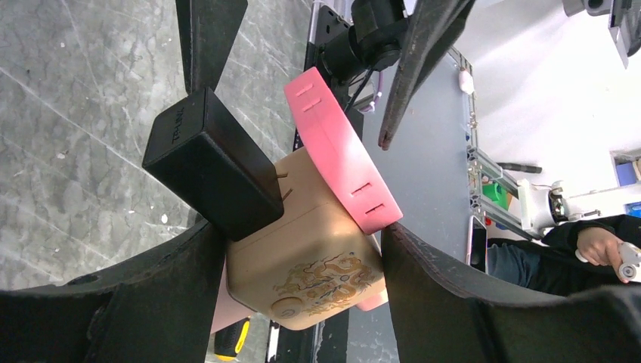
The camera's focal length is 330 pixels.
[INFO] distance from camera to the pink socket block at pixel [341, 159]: 105 mm.
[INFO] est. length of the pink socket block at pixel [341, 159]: 67 mm.
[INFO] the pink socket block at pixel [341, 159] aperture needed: 17 mm.
